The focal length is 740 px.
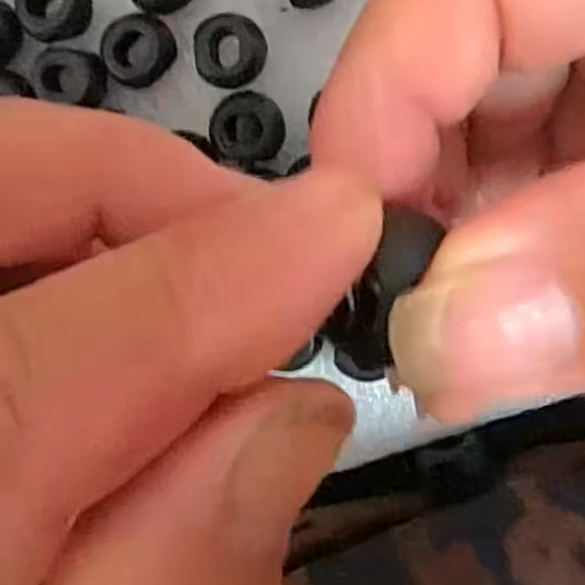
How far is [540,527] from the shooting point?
16.1cm

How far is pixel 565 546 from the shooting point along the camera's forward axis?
6.23 inches

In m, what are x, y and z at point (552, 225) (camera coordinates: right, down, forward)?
(0.025, -0.007, 0.073)

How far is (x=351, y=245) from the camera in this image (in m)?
0.073

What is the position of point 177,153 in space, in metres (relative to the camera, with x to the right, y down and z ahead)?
(-0.013, -0.016, 0.082)

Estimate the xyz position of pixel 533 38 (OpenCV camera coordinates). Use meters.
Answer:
(0.028, -0.030, 0.084)

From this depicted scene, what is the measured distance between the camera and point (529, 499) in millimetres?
165

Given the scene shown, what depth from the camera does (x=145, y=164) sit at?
0.259ft

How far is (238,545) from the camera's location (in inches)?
2.78

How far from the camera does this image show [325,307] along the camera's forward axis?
0.071 metres

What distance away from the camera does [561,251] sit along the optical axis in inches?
2.85

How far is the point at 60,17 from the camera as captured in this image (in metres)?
0.165
